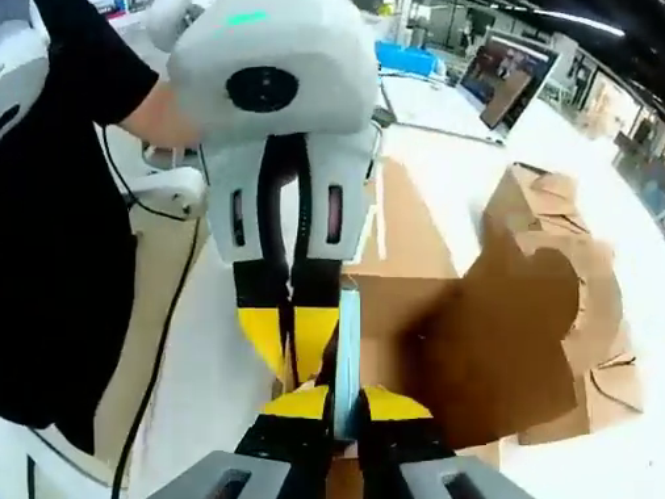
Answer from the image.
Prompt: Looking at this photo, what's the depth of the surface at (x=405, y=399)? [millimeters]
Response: 93 millimeters

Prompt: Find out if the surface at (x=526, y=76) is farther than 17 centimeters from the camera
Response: yes

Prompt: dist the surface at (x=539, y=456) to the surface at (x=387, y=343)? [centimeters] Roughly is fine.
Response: 19 centimeters

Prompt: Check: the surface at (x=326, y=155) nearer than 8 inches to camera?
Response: yes

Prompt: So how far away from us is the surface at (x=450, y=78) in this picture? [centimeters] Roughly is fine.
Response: 85 centimeters

